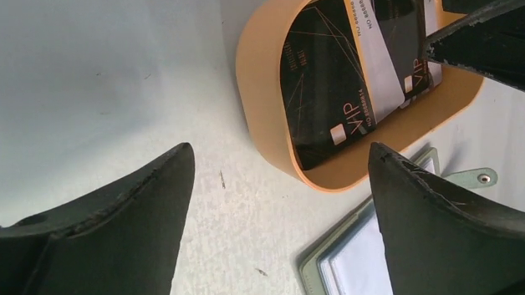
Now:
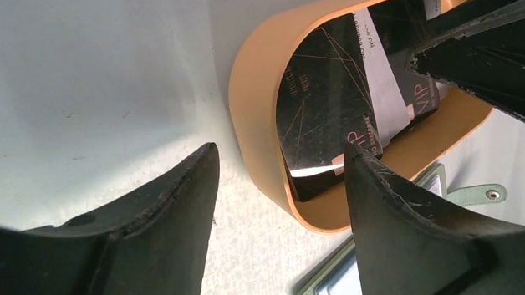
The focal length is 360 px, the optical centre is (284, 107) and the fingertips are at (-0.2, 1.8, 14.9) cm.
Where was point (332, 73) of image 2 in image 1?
[327, 48]
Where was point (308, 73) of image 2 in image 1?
[305, 49]
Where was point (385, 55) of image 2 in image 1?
[381, 35]
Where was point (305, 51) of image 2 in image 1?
[301, 28]
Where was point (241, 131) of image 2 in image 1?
[247, 101]
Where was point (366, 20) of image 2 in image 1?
[363, 2]
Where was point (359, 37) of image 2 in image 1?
[355, 16]
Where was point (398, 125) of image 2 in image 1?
[392, 102]
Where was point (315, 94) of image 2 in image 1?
[313, 67]
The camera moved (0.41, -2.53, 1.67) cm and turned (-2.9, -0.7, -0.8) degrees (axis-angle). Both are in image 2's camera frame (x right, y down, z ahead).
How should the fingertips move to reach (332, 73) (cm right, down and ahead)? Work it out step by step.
Match in image 1: (327, 48)
Lens distortion: small
Corrected for the turn = (327, 48) rotated by (2.9, 0.7, 0.8) degrees = (333, 30)
Shift in y = 30 − 73 = -43 px
Pixels from centre = 30 − 107 = -77 px
Depth = (focal length × move down − pixels from centre × move ahead) ÷ shift = (360 × (-2.53) − (-77) × 1.67) ÷ (-43) = (-910.8 − (-128.59)) ÷ (-43) = -782.21 ÷ (-43) = 18.2 cm
Right of the camera = (x − centre x) × depth ÷ focal length = (332 − 284) × 18.2 ÷ 360 = 2.4 cm
Down from the camera = (y − centre y) × depth ÷ focal length = (73 − 107) × 18.2 ÷ 360 = -1.7 cm
Offset = (right, down, depth) − fingertips = (2.4, -1.7, 18.2) − (-0.2, 1.8, 14.9) = (2.6, -3.5, 3.3) cm
Between the fingers? no
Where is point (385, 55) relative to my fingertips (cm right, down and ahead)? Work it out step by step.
Match in image 1: (381, 35)
Lens distortion: small
Corrected for the turn = (381, 35) rotated by (2.9, 0.7, 0.8) degrees = (388, 17)
Shift in y = 17 − 55 = -38 px
Pixels from centre = 17 − 107 = -90 px
Depth = (focal length × move down − pixels from centre × move ahead) ÷ shift = (360 × (-2.53) − (-90) × 1.67) ÷ (-38) = (-910.8 − (-150.3)) ÷ (-38) = -760.5 ÷ (-38) = 20.0 cm
Right of the camera = (x − centre x) × depth ÷ focal length = (385 − 284) × 20.0 ÷ 360 = 5.6 cm
Down from the camera = (y − centre y) × depth ÷ focal length = (55 − 107) × 20.0 ÷ 360 = -2.9 cm
Offset = (right, down, depth) − fingertips = (5.6, -2.9, 20.0) − (-0.2, 1.8, 14.9) = (5.8, -4.7, 5.1) cm
Between the fingers? no
